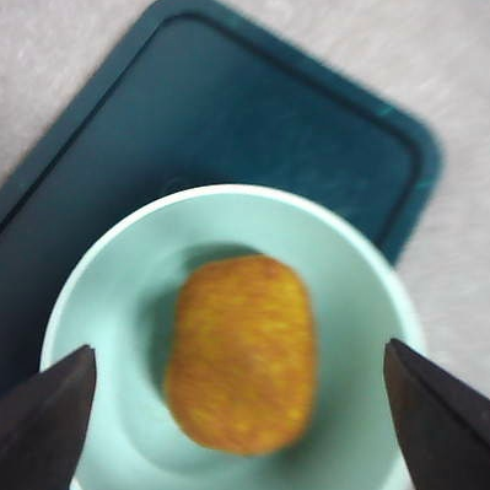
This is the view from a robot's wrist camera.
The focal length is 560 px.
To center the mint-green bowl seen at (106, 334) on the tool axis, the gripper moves 2.1 in left and 1.7 in down.
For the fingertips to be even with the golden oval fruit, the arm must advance 2.2 in.
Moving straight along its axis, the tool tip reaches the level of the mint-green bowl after 3.1 in.
